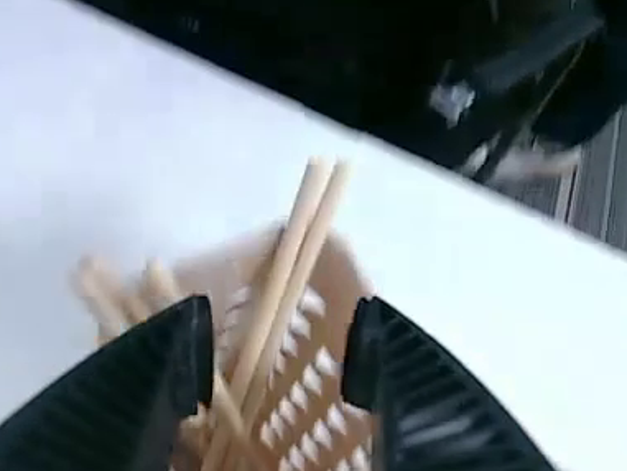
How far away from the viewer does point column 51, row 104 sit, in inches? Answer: 16.0in.
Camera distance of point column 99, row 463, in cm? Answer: 9.3cm.
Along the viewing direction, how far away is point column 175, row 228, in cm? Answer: 38.3cm.
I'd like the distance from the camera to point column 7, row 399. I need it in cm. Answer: 31.7cm.
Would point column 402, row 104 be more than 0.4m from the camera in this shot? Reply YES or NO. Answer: YES.
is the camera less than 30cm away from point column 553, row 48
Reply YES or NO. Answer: NO.
